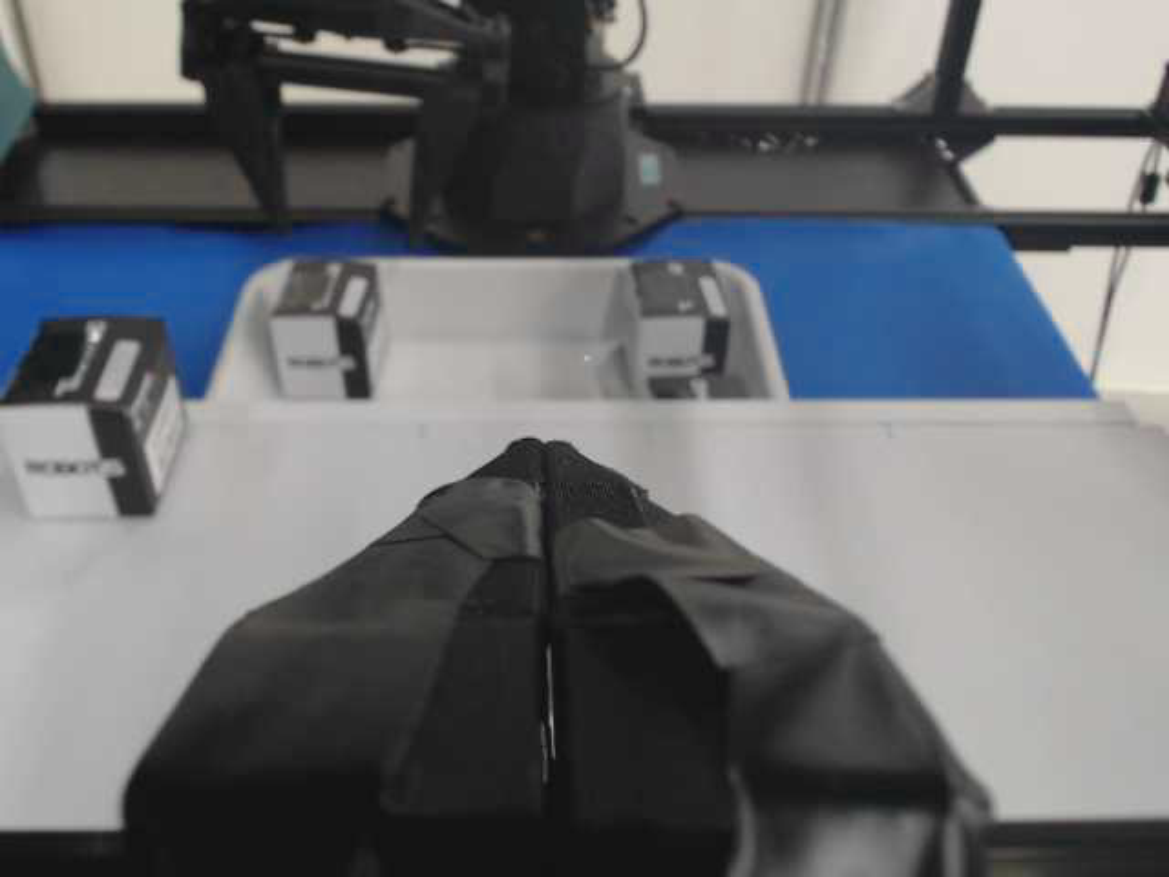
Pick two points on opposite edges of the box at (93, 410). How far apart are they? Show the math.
Physical size: about 7.5 cm
Edges: (93, 318), (93, 517)
Size in pixels = 517 - 318 = 199 px
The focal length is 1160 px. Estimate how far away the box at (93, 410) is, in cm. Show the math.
Depth = focal length * physical size / size in pixels = 1160 * 7.5 / 199 = 43.7 cm
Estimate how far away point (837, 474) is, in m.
0.474
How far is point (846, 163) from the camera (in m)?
0.861
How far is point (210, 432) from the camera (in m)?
0.478
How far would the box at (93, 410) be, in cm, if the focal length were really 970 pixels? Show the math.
Depth = focal length * physical size / size in pixels = 970 * 7.5 / 199 = 36.6 cm
